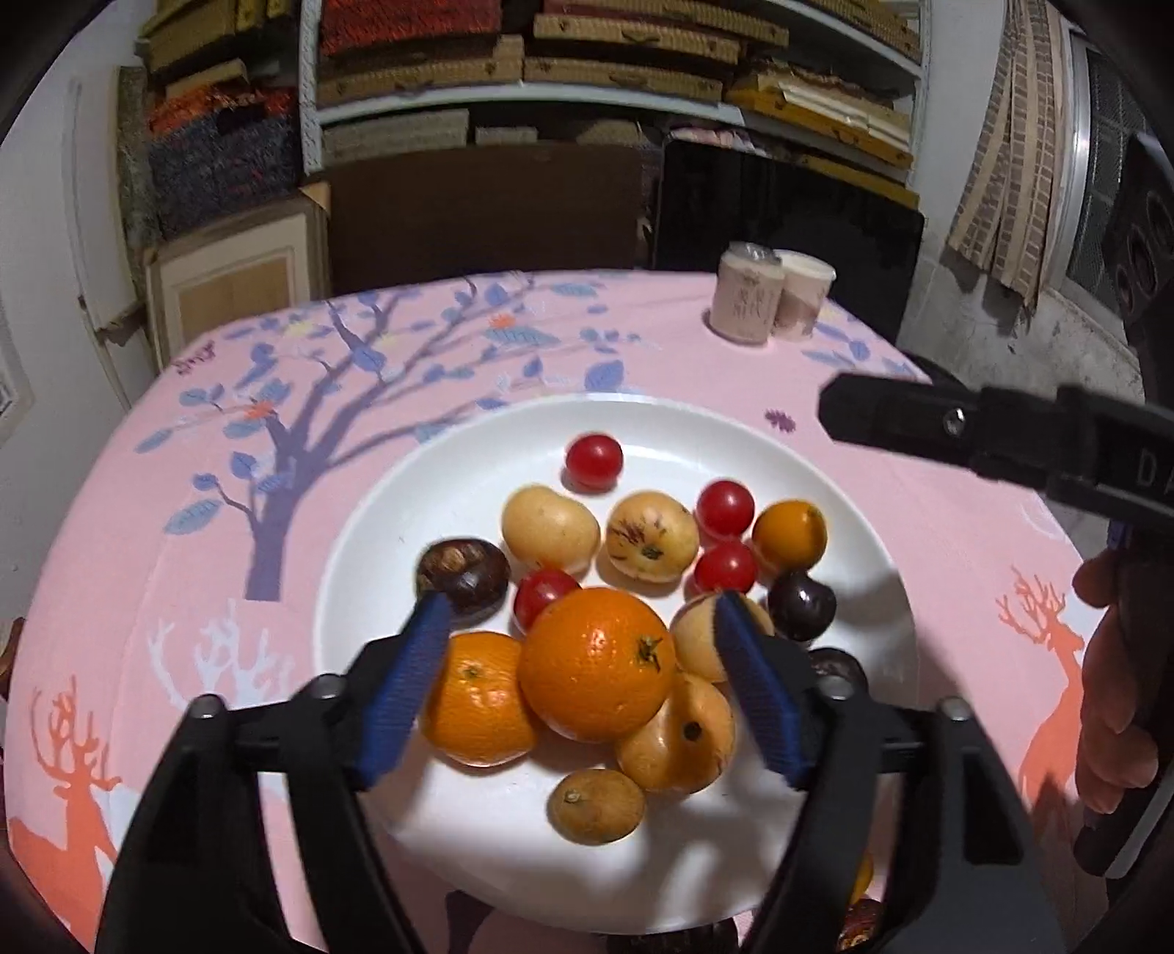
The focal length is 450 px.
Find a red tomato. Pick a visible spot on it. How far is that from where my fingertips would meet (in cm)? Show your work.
Where the fingertips would meet: at (579, 601), depth ≈ 13.1 cm
Red tomato: at (596, 455), depth ≈ 23.1 cm
Forward = object depth - fingertip depth = 23.1 - 13.1 = 10.0 cm
Right of the fingertips ≈ 0.9 cm
Down from the fingertips ≈ -4.9 cm
Distance = √(forward² + right² + down²) = √(10.0² + 0.9² + (-4.9)²) = 11.2 cm
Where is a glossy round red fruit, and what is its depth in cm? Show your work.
Position in the image: (540, 588)
Edges: (513, 614), (564, 572)
Span in the image = √((564 - 513)² + (614 - 572)²) = 66 px
Actual span ≈ 2.6 cm
Distance = focal length · actual span / span in the image = 450 · 2.6 / 66 = 17.7 cm
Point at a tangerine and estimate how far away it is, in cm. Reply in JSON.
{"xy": [596, 667], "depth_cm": 10.9}
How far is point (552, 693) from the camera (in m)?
0.110
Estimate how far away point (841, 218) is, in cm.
103.1
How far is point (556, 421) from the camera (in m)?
0.253
